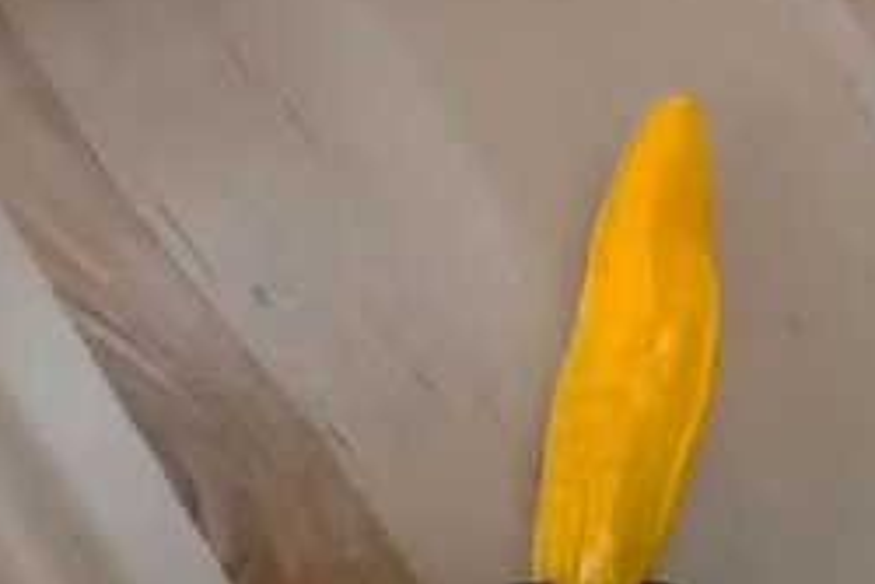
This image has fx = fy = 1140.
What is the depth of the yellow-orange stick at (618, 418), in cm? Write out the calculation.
True span ≈ 1.4 cm
Endpoints: (555, 404), (695, 437)
Span in the image = √((695 − 555)² + (437 − 404)²) = 144 px
Depth = focal length × true span ÷ span in the image = 1140 × 1.4 ÷ 144 = 11.1 cm
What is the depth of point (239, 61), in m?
0.12
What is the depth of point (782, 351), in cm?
12.5
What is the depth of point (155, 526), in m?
0.11
